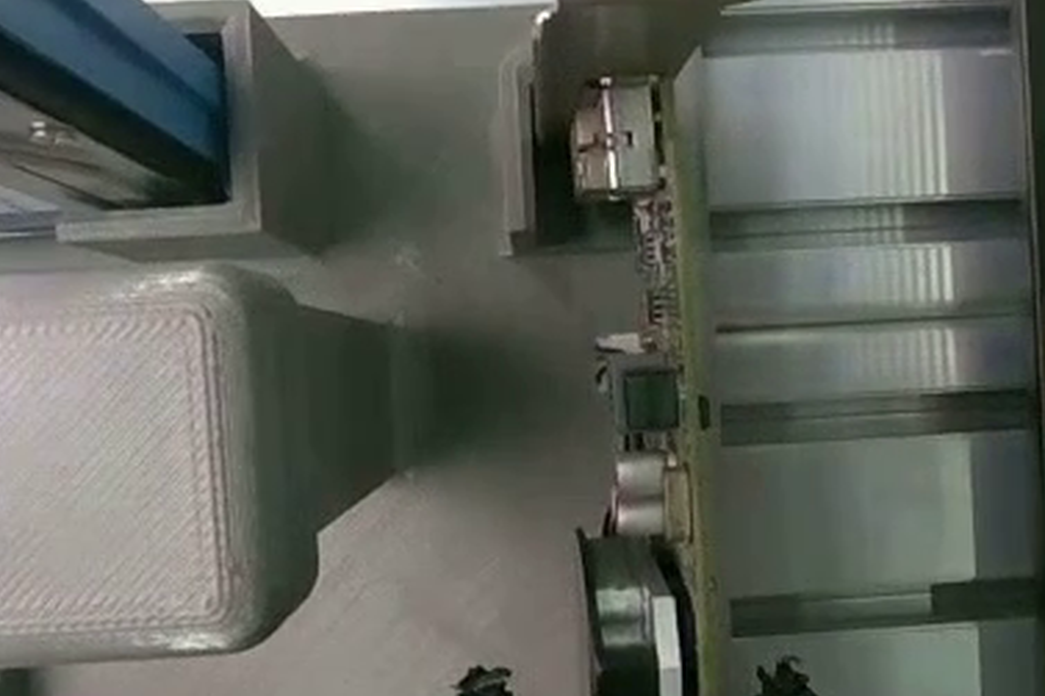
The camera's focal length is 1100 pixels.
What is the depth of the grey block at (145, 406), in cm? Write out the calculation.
Actual size ~ 2.8 cm
Endpoints: (136, 268), (162, 658)
Size in pixels = sqrt((162 - 136)**2 + (658 - 268)**2) = 391 px
Distance = focal length * actual size / size in pixels = 1100 * 2.8 / 391 = 7.9 cm
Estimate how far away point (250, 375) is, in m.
0.08
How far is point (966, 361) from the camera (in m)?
0.23
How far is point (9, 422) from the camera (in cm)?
7.5
